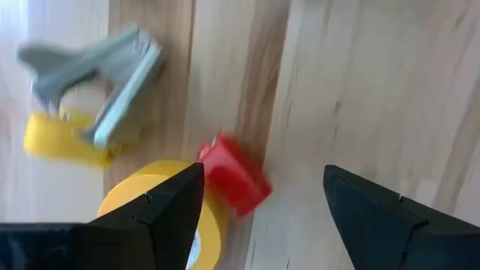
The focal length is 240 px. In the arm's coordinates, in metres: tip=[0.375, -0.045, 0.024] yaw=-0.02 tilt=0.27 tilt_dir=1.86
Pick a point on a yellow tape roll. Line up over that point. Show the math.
Yellow tape roll: pixel (212, 232)
Going straight down, the gripper lands at: (263, 176)
Error right in the image ≈ -0.023 m
Error up in the image ≈ -0.023 m
Image right, in the arm's axes = (cos(yaw), sin(yaw)) = (cos(-0.02), sin(-0.02)) = (1.000, -0.020)
Image up, in the arm's axes = (-sin(yaw), cos(yaw)) = (0.020, 1.000)
Move = error right × image right + error up × image up = -0.023 × (1.000, -0.020) + (-0.023) × (0.020, 1.000) = (-0.023, -0.023) m
New position = tip + move = (0.375, -0.045) + (-0.023, -0.023) = (0.352, -0.068) m
Distance to move = √((-0.023)² + (-0.023)²) = 0.033 m
Lined up to begin with (within 0.02 m)? 0.033 ≥ 0.02, so no
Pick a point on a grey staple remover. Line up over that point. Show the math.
Grey staple remover: pixel (117, 66)
Going straight down, the gripper lands at: (263, 176)
Error right in the image ≈ -0.065 m
Error up in the image ≈ 0.052 m
Image right, in the arm's axes = (cos(yaw), sin(yaw)) = (cos(-0.02), sin(-0.02)) = (1.000, -0.020)
Image up, in the arm's axes = (-sin(yaw), cos(yaw)) = (0.020, 1.000)
Move = error right × image right + error up × image up = -0.065 × (1.000, -0.020) + 0.052 × (0.020, 1.000) = (-0.064, 0.053) m
New position = tip + move = (0.375, -0.045) + (-0.064, 0.053) = (0.311, 0.008) m
Distance to move = √((-0.064)² + 0.053²) = 0.083 m
Lined up to begin with (within 0.02 m)? 0.083 ≥ 0.02, so no
